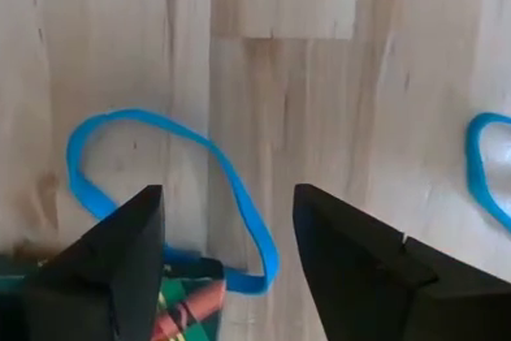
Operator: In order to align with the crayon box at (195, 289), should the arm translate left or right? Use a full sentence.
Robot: Compared with the jaws, the crayon box at (195, 289) is off to the left.
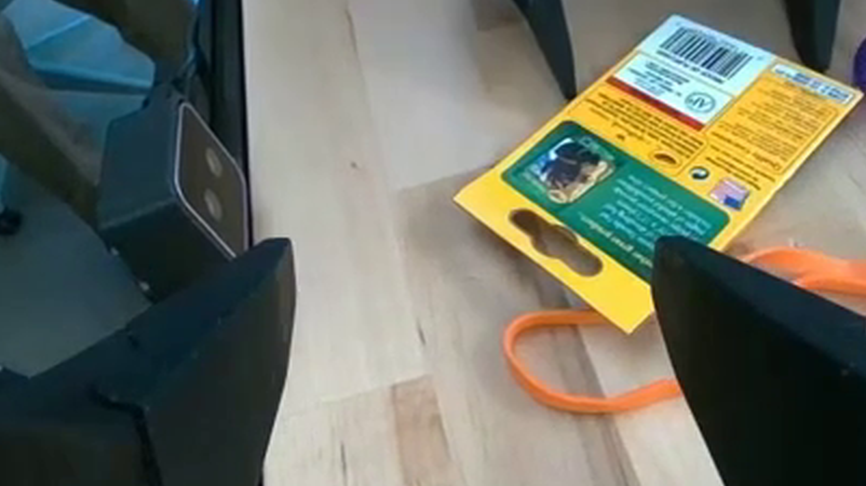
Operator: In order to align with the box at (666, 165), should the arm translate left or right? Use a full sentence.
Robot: Compared with the jaws, the box at (666, 165) is off to the right.
